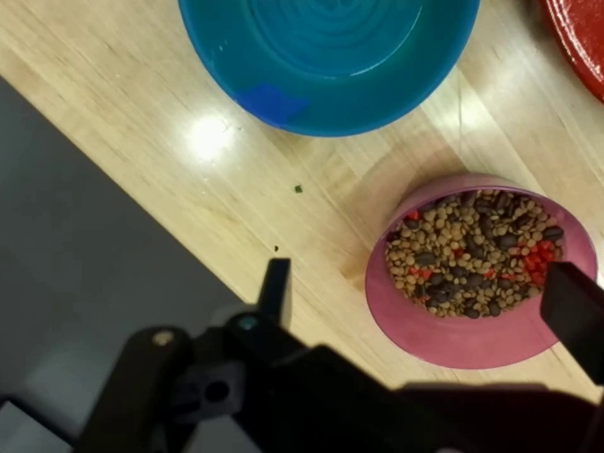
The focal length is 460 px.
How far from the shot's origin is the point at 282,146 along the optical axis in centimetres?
27.1

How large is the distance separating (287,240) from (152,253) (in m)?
1.33

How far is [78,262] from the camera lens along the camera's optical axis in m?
1.62

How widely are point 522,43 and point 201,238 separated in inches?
8.65

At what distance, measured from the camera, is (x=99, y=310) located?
1716mm

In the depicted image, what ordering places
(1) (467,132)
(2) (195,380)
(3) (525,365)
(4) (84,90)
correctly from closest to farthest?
(2) (195,380) → (1) (467,132) → (4) (84,90) → (3) (525,365)

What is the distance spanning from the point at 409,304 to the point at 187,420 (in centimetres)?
20.2

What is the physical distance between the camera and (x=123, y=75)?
266 millimetres

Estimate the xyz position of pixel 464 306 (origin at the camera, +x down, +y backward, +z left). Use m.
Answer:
(0.050, -0.284, -0.102)

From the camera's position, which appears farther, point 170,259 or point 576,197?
point 170,259

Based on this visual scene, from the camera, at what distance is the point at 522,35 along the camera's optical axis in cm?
22.1

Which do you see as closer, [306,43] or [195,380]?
[195,380]

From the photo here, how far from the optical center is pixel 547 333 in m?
0.26

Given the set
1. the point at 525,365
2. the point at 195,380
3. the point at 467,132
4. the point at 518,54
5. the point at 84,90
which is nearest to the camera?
the point at 195,380

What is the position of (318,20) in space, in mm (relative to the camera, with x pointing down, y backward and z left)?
(-102, -229, -8)

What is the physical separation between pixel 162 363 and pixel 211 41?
15.0cm

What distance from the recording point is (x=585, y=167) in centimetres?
24.7

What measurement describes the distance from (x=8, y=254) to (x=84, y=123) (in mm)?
1633

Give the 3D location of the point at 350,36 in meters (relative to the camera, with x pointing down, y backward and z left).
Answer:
(-0.095, -0.230, -0.024)

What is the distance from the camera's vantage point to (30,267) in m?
1.67

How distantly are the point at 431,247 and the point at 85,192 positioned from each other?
1.42m

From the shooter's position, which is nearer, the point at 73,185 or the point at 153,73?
the point at 153,73

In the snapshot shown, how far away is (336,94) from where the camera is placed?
231mm
